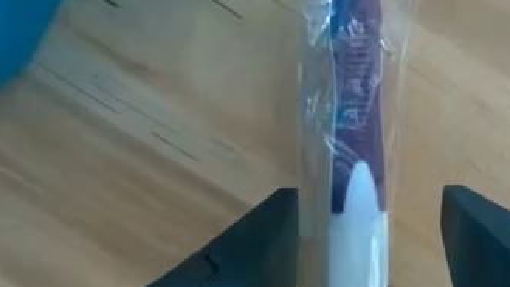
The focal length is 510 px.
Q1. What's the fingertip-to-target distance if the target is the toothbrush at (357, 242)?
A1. 0.016 m

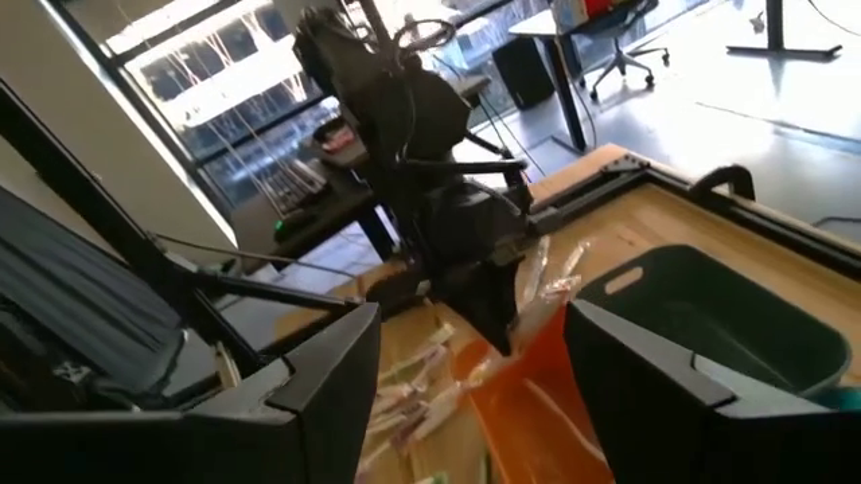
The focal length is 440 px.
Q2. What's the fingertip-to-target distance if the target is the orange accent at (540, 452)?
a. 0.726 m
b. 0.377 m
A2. b. 0.377 m

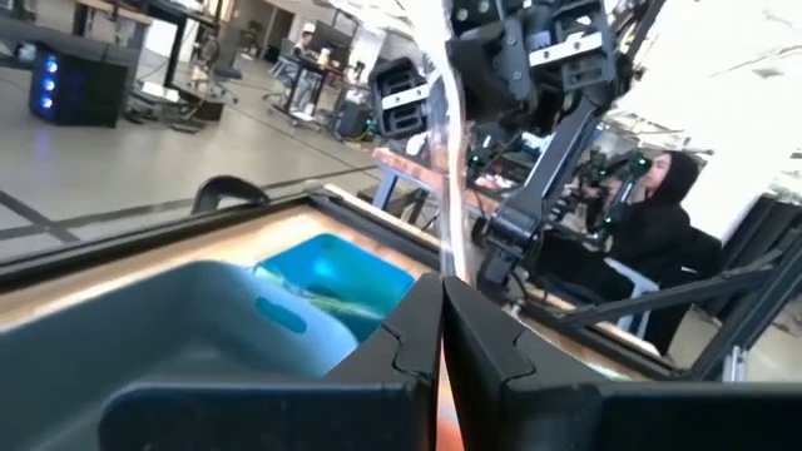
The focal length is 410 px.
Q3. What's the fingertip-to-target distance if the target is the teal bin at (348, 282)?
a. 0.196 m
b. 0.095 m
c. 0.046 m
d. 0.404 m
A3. d. 0.404 m

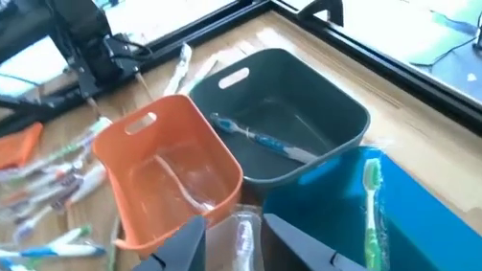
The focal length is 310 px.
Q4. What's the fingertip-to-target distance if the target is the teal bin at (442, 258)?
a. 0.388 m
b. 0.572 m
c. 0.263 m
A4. c. 0.263 m

